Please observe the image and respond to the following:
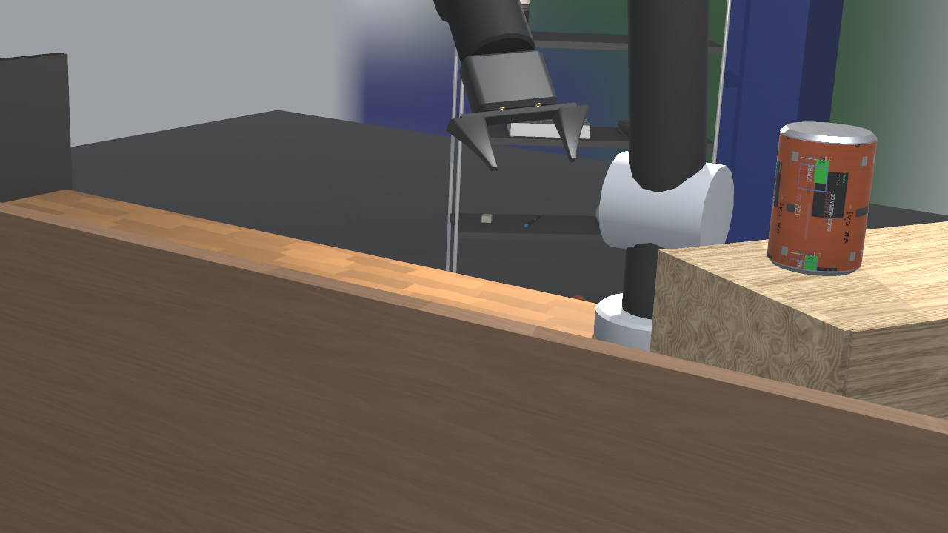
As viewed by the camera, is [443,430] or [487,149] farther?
[487,149]

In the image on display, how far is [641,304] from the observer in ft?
4.901

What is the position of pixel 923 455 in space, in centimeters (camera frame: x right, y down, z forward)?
(22.9, 9.6, 69.7)

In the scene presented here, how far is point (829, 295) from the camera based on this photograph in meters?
1.017

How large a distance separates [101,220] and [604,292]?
259.0 cm

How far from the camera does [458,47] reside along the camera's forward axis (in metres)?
1.222

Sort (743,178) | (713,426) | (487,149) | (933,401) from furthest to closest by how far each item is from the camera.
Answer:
(743,178) → (487,149) → (933,401) → (713,426)

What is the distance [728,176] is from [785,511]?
0.780 meters

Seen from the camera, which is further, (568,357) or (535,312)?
(535,312)

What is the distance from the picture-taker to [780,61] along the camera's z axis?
3.627 m

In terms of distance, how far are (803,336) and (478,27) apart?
0.415 m

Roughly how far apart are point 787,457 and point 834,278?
0.357 meters

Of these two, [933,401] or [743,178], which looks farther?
[743,178]

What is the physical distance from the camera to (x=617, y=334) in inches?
58.48

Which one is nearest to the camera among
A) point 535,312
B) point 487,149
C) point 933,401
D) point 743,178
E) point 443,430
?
point 443,430

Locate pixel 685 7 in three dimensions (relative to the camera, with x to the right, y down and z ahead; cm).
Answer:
(21.0, -25.7, 135.8)

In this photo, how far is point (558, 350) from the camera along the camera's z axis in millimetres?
799

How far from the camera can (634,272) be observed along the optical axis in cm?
149.2

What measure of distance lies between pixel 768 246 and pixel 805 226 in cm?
4.8

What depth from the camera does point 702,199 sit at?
142.5 cm

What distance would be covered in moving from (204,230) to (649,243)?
71.2cm

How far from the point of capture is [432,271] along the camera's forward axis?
176.1 centimetres

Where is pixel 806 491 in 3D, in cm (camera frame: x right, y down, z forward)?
(17.9, 12.1, 73.5)
